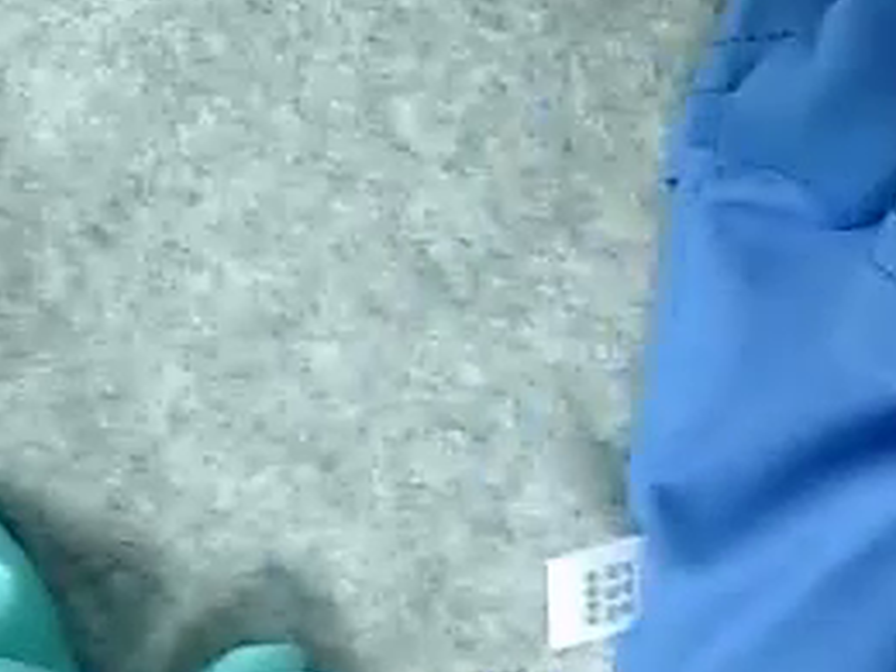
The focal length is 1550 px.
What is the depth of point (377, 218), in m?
0.24
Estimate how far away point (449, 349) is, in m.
0.24
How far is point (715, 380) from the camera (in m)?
0.22
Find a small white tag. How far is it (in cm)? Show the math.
Location: (587, 584)
Edge pixels: (594, 547), (598, 640)
Apparent span = sqrt((598 - 594)^2 + (640 - 547)^2) = 93 px
Actual span ≈ 1.5 cm
Distance = focal length * actual span / apparent span = 1550 * 1.5 / 93 = 25.0 cm
